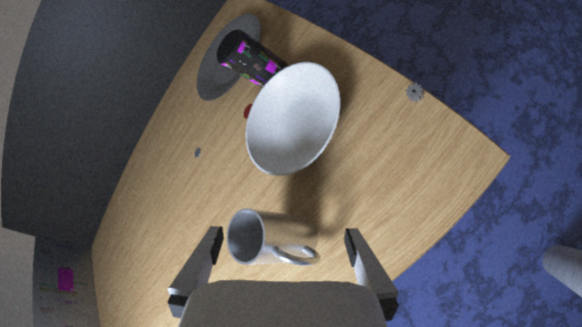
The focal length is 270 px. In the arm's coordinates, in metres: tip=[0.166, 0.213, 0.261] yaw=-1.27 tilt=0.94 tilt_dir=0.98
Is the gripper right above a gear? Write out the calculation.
Gear: pixel (414, 92)
Going straight down, the gripper lands at: (388, 234)
Gap right in the picture: about 0.057 m
Gap up in the picture: about 0.168 m
Picture right, in the arm's axes = (cos(yaw), sin(yaw)) = (cos(-1.27), sin(-1.27)) = (0.296, -0.955)
Picture up, in the arm's axes = (-sin(yaw), cos(yaw)) = (0.955, 0.296)
Move = gap right * picture right + gap up * picture up = 0.057 * (0.296, -0.955) + 0.168 * (0.955, 0.296) = (0.177, -0.005) m
Goal = tip + move = (0.166, 0.213) + (0.177, -0.005) = (0.343, 0.208) m
Distance to move = sqrt(0.177^2 + (-0.005)^2) = 0.177 m
Lined up (within 0.02 m)? 0.177 >= 0.02, so no
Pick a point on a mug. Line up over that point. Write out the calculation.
Mug: pixel (276, 237)
Going straight down, the gripper lands at: (388, 234)
Gap right in the picture: about -0.099 m
Gap up in the picture: about 0.000 m
Picture right, in the arm's axes = (cos(yaw), sin(yaw)) = (cos(-1.27), sin(-1.27)) = (0.296, -0.955)
Picture up, in the arm's axes = (-sin(yaw), cos(yaw)) = (0.955, 0.296)
Move = gap right * picture right + gap up * picture up = -0.099 * (0.296, -0.955) + 0.000 * (0.955, 0.296) = (-0.029, 0.095) m
Goal = tip + move = (0.166, 0.213) + (-0.029, 0.095) = (0.137, 0.308) m
Distance to move = sqrt((-0.029)^2 + 0.095^2) = 0.099 m
Lined up before moving (within 0.02 m)? 0.099 >= 0.02, so no
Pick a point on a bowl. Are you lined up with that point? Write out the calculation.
Bowl: pixel (292, 119)
Going straight down, the gripper lands at: (388, 234)
Gap right in the picture: about -0.140 m
Gap up in the picture: about 0.189 m
Picture right, in the arm's axes = (cos(yaw), sin(yaw)) = (cos(-1.27), sin(-1.27)) = (0.296, -0.955)
Picture up, in the arm's axes = (-sin(yaw), cos(yaw)) = (0.955, 0.296)
Move = gap right * picture right + gap up * picture up = -0.140 * (0.296, -0.955) + 0.189 * (0.955, 0.296) = (0.139, 0.190) m
Goal = tip + move = (0.166, 0.213) + (0.139, 0.190) = (0.305, 0.403) m
Distance to move = sqrt(0.139^2 + 0.190^2) = 0.235 m
Lined up (within 0.02 m)? 0.235 >= 0.02, so no
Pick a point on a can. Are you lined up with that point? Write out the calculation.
Can: pixel (249, 58)
Going straight down, the gripper lands at: (388, 234)
Gap right in the picture: about -0.159 m
Gap up in the picture: about 0.271 m
Picture right, in the arm's axes = (cos(yaw), sin(yaw)) = (cos(-1.27), sin(-1.27)) = (0.296, -0.955)
Picture up, in the arm's axes = (-sin(yaw), cos(yaw)) = (0.955, 0.296)
Move = gap right * picture right + gap up * picture up = -0.159 * (0.296, -0.955) + 0.271 * (0.955, 0.296) = (0.212, 0.232) m
Goal = tip + move = (0.166, 0.213) + (0.212, 0.232) = (0.378, 0.445) m
Distance to move = sqrt(0.212^2 + 0.232^2) = 0.314 m
Lined up (within 0.02 m)? 0.314 >= 0.02, so no
